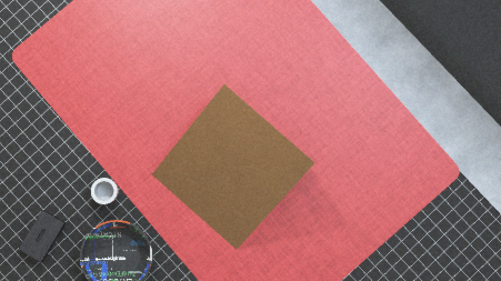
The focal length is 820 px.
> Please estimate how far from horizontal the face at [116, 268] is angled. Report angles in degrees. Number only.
0
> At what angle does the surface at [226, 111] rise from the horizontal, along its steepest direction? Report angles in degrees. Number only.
27
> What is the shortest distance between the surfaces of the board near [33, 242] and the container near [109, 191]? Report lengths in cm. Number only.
5
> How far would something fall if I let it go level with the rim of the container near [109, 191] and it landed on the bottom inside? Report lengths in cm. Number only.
2
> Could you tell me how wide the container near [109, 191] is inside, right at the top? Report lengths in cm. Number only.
3
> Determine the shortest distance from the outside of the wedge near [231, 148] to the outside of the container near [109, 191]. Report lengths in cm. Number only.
5
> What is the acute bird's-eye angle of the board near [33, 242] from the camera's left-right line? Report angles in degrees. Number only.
60
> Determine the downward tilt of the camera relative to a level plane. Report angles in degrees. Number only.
85
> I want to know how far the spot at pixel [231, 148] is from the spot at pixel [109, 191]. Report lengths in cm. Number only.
19
